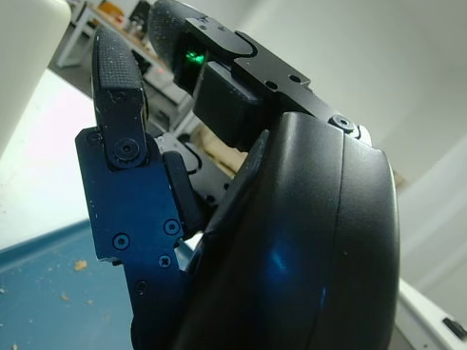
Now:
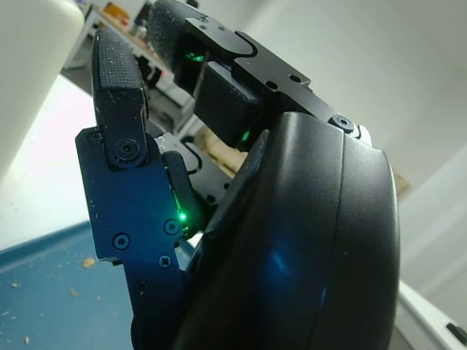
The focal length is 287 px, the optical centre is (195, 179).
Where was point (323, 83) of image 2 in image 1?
[319, 79]
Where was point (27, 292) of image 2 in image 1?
[15, 297]
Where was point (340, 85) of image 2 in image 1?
[336, 81]
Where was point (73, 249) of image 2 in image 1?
[65, 252]
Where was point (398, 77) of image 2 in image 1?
[393, 73]
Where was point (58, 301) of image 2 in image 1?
[48, 306]
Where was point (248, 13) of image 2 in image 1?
[243, 10]
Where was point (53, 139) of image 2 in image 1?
[44, 138]
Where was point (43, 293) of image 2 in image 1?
[32, 298]
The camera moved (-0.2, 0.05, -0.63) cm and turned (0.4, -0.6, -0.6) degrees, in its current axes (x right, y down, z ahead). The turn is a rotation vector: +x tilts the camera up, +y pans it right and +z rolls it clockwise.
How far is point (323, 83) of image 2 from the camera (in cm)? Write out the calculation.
Same point in image 1: (319, 79)
Lens distortion: small
Corrected for the turn = (319, 79) rotated by (-0.4, 0.6, 0.6) degrees = (323, 82)
Shift in y = 82 - 83 = -1 px, too small to triangulate
Depth: about 285.5 cm
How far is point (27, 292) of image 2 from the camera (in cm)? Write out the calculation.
Same point in image 1: (15, 297)
Lens distortion: small
Corrected for the turn = (15, 297) rotated by (-0.4, 0.6, 0.6) degrees = (17, 297)
Shift in x = 17 - 27 = -10 px
Pixels from centre = 17 - 195 = -178 px
Depth = (focal length * move right - pixels from centre * move ahead) / shift = (287 * (-0.2) - (-178) * (-0.63)) / (-10) = (-57.4 - 112.14) / (-10) = -169.54 / (-10) = 17.0 cm
